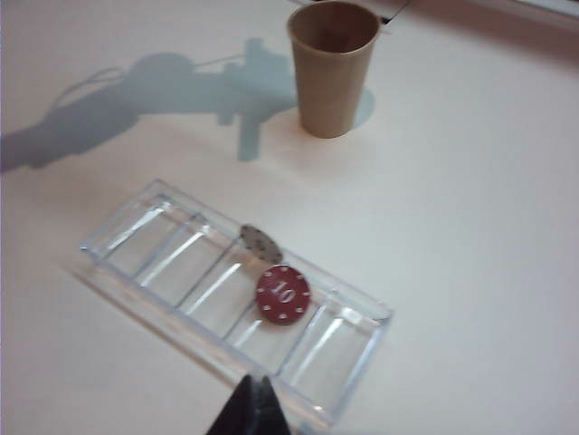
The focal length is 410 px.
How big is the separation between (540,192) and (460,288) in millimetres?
121

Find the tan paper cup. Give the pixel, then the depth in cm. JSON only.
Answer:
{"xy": [333, 73], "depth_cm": 33.4}

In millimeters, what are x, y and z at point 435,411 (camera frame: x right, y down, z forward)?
(84, 117, 248)

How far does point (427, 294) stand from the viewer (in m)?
0.292

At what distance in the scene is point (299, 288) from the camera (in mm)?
282

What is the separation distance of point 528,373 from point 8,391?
12.83 inches

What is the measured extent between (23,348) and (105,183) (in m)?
0.143

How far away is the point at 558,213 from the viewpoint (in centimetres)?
33.0

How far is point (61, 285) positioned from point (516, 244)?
0.338 metres

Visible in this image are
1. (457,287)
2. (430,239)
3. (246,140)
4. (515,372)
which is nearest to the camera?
(515,372)

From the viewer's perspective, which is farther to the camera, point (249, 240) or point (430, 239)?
point (430, 239)

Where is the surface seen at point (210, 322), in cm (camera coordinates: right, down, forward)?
(-5.8, 7.2, 28.1)

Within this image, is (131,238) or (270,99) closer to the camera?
(131,238)

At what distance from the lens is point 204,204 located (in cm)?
34.0

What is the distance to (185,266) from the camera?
30.6 cm

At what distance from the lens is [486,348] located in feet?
0.884

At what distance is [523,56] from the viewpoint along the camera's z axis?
0.447 m

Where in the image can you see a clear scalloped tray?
(363, 348)

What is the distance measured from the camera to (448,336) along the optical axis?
0.899 feet
